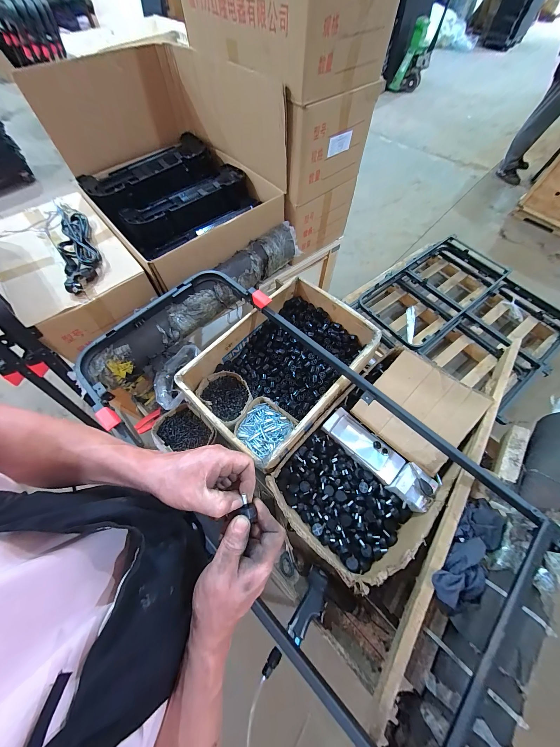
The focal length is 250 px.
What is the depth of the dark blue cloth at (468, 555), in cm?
50.3
